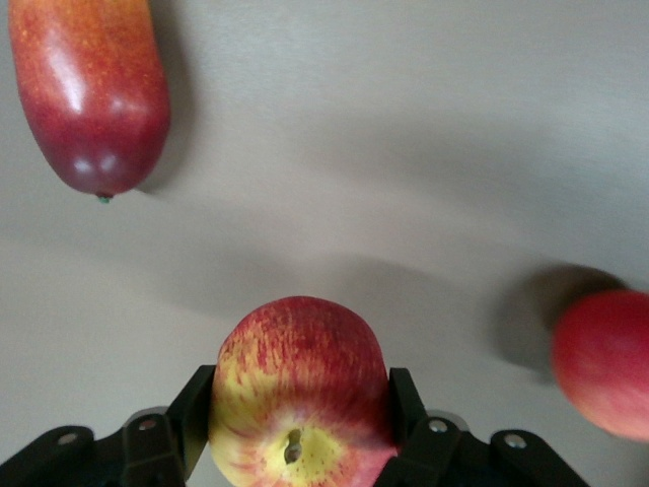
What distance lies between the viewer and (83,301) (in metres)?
0.28

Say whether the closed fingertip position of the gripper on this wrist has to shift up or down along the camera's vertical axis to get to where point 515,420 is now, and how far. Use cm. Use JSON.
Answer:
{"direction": "down", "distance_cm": 6.2}

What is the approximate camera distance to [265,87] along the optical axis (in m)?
0.21

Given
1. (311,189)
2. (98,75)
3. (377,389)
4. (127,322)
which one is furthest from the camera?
(127,322)

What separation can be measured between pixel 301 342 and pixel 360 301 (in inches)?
5.04

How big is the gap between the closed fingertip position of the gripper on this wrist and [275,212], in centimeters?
11.5

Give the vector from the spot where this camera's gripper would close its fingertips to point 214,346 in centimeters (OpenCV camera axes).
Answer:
(-7.0, 0.8, 11.5)

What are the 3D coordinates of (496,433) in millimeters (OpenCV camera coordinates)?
(47, 52, 108)

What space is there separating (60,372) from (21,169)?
157 millimetres

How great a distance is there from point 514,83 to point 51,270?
31.3cm

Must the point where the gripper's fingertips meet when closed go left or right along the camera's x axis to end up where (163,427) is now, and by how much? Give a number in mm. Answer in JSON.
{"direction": "left", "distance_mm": 36}

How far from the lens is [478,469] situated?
4.00 inches

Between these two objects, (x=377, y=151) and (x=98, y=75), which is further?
(x=377, y=151)

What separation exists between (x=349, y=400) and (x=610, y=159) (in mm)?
196

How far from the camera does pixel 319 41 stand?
0.20m

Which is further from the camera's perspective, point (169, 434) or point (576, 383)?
point (576, 383)

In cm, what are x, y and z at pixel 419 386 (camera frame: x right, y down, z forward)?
(6.5, 9.7, 27.6)

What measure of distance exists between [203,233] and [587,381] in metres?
0.23

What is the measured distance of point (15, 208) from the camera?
25.5 cm

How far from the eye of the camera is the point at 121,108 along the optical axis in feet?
0.59

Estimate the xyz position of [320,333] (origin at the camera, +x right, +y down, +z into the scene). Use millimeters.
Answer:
(-2, 29, 135)

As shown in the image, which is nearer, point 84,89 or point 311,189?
point 84,89

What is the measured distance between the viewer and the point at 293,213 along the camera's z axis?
23.9 cm

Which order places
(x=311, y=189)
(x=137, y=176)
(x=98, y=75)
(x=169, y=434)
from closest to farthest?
(x=169, y=434)
(x=98, y=75)
(x=137, y=176)
(x=311, y=189)

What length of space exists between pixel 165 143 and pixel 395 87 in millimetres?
136

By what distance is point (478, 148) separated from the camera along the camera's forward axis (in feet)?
0.70

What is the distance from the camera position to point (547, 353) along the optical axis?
25.8 centimetres
